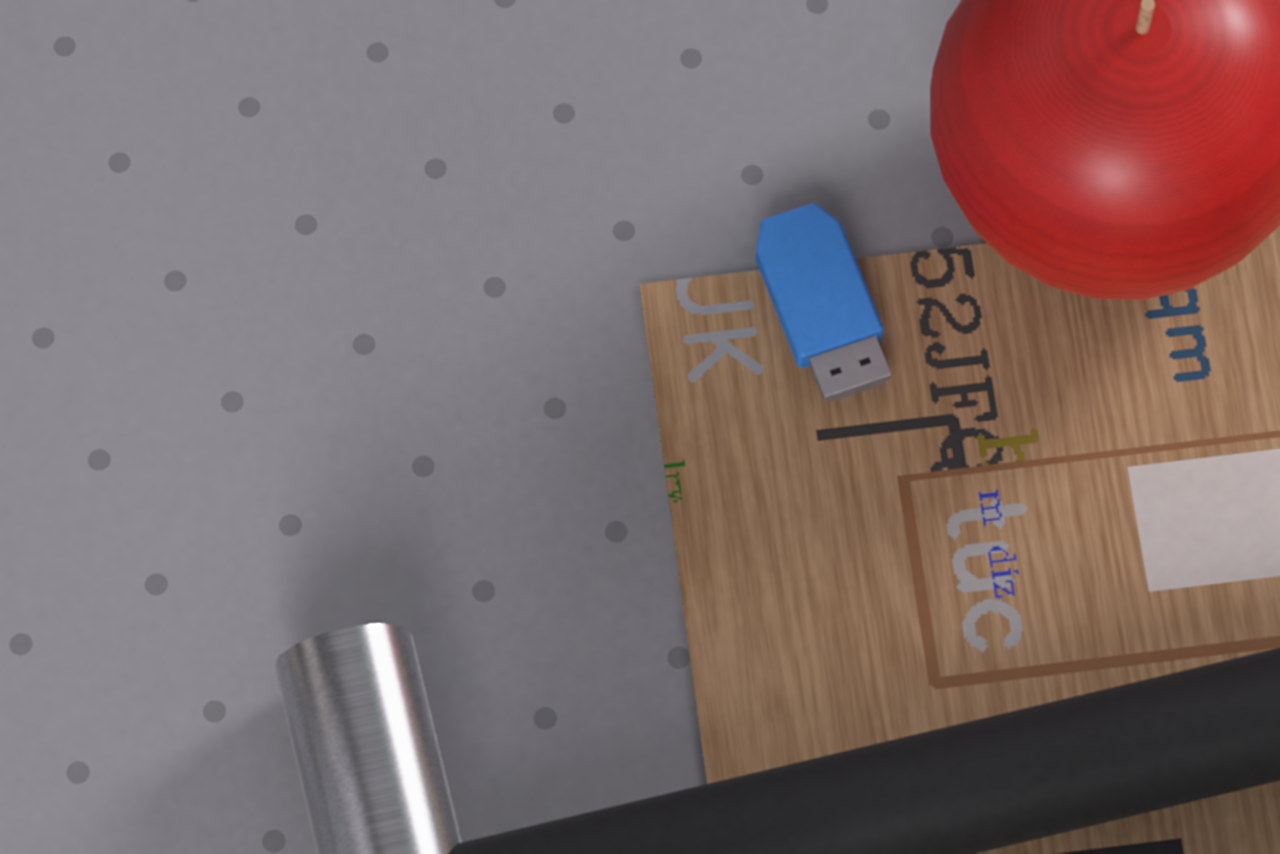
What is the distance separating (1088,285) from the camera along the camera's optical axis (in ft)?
2.856

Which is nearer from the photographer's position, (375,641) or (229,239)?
(375,641)

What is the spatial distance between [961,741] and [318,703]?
121 mm

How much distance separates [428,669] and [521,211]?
98 mm

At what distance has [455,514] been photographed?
0.889m

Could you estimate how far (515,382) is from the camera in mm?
899

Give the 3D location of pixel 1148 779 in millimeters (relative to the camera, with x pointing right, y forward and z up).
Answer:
(95, 847, -66)

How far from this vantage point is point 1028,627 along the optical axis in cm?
88.0

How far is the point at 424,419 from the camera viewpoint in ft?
2.941

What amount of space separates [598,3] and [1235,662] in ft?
0.630

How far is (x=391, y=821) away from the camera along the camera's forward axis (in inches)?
33.09

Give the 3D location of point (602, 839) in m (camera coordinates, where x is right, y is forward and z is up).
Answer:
(-0.007, 0.841, -0.077)

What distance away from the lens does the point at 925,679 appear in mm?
877

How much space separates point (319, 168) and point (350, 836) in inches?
5.85

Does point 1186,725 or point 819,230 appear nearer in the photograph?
point 1186,725

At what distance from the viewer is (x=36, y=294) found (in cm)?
90.6

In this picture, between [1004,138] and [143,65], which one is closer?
[1004,138]
